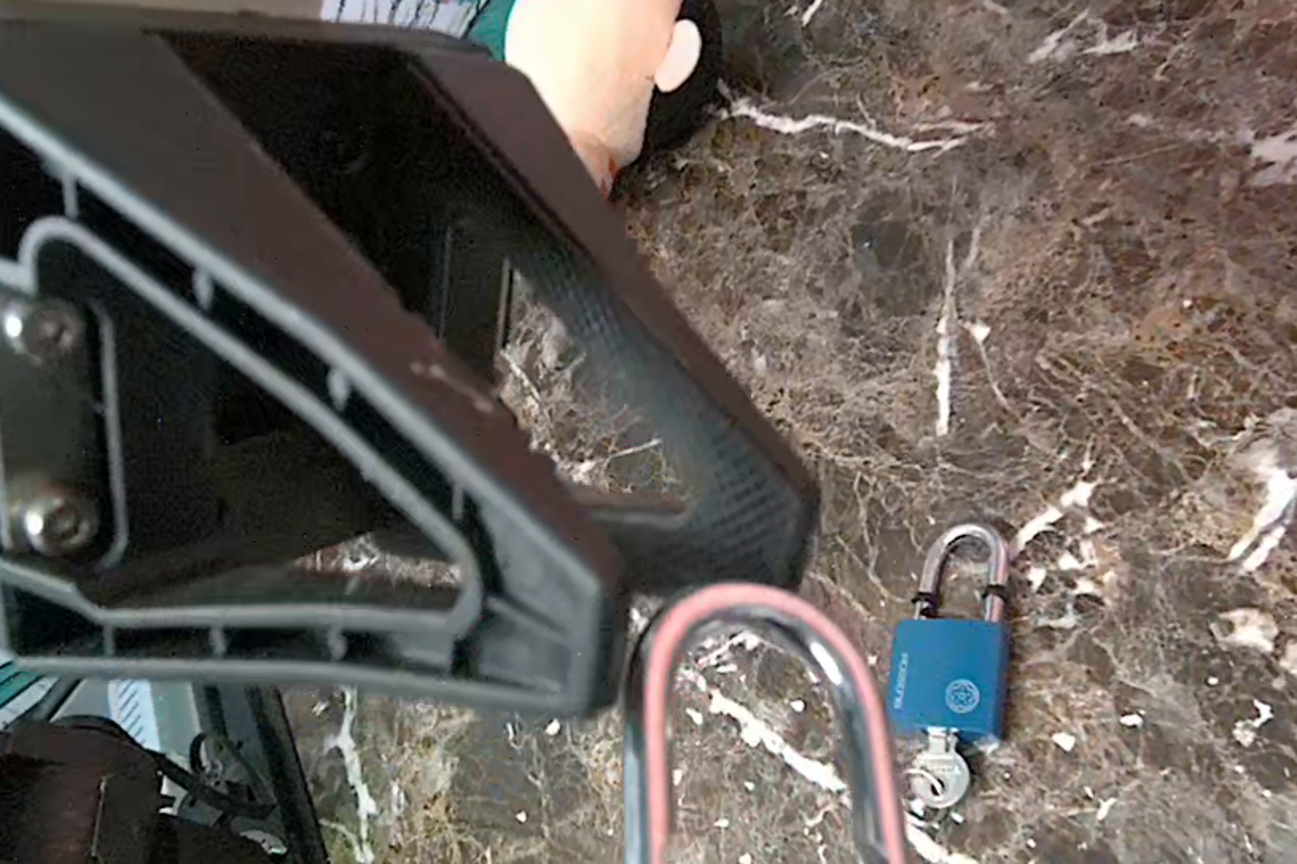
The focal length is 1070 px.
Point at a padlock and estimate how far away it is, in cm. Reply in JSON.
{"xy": [952, 656], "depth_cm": 34.4}
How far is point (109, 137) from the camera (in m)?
0.098
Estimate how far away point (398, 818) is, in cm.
49.2
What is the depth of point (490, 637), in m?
0.096
